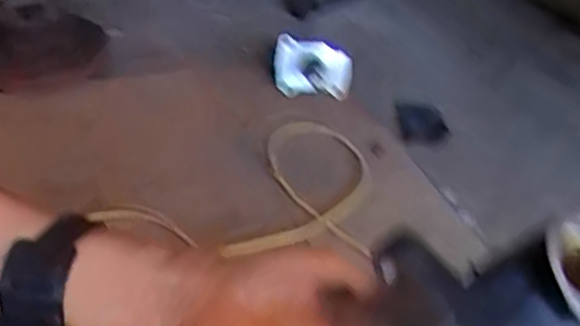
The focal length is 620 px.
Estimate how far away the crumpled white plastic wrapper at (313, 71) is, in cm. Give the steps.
Opposite edges: (273, 66), (353, 66)
Real size ≈ 15.1 cm
Apparent size = 353 − 273 = 80 px
Depth = focal length × real size / apparent size = 620 × 15.1 / 80 = 117.0 cm
